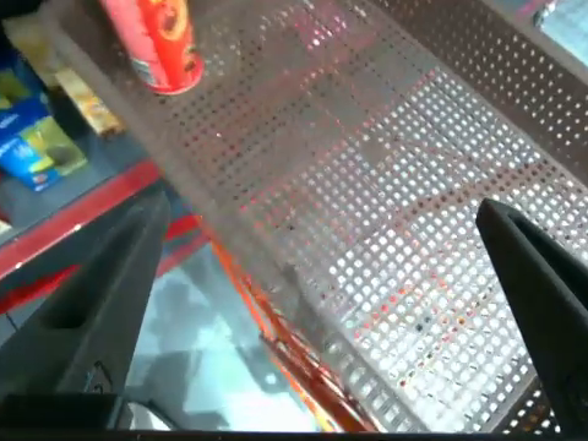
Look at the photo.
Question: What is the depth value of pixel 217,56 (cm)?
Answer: 43 centimetres

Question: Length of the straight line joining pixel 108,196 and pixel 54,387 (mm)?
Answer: 669 millimetres

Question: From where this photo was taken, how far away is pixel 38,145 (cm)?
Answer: 58 centimetres

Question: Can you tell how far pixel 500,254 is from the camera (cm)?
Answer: 11 centimetres

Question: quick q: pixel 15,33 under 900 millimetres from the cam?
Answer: yes

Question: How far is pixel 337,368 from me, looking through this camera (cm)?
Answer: 27 centimetres

